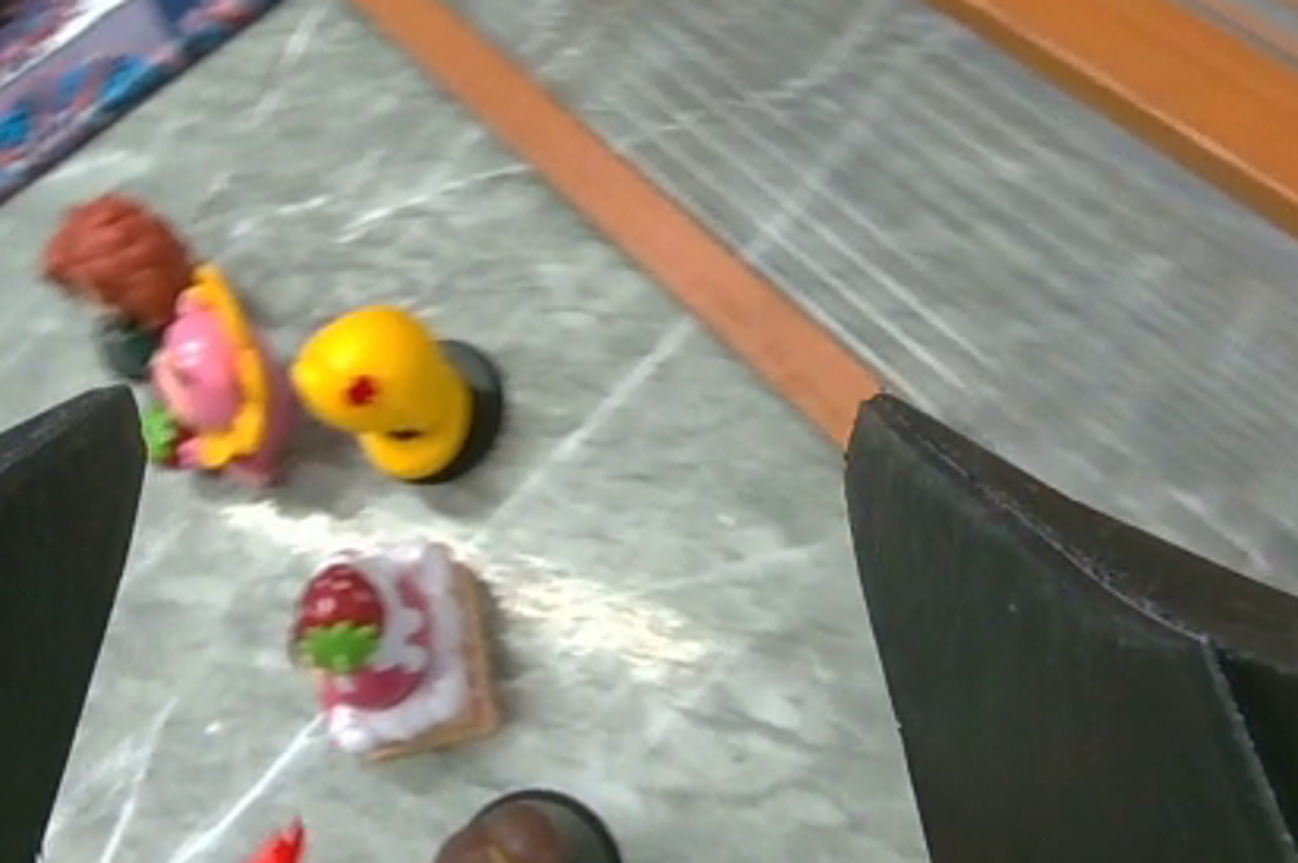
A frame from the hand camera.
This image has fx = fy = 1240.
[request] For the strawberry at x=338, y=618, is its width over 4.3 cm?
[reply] No.
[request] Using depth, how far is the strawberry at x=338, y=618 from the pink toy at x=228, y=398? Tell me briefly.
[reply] approx 8.8 cm
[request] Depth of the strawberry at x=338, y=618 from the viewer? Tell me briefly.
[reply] 28.1 cm.
